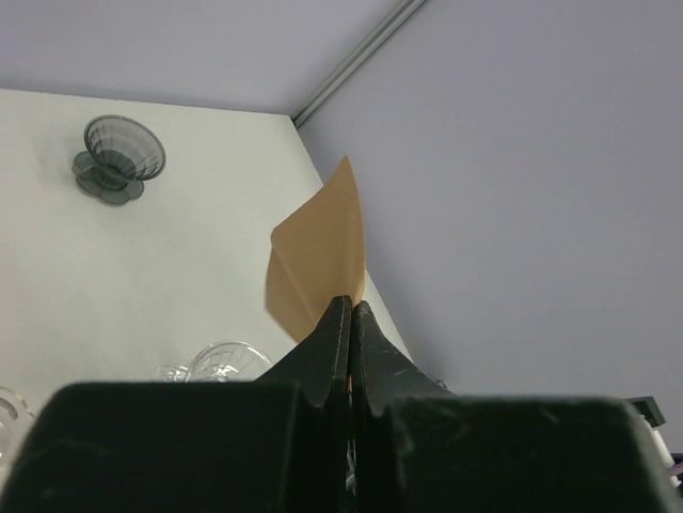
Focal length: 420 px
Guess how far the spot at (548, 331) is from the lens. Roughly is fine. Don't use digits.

Eighty-one centimetres

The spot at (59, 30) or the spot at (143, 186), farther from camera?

The spot at (143, 186)

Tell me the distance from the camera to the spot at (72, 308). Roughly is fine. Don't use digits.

Fifty-one centimetres

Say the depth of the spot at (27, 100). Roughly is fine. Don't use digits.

Fifty-eight centimetres

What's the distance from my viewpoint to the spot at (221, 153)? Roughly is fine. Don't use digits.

Eighty centimetres

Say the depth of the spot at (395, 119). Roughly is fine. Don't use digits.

Ninety-one centimetres

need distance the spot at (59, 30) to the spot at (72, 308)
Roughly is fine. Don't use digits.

Thirty-six centimetres

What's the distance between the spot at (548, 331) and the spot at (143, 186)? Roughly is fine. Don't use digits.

Seventy-seven centimetres

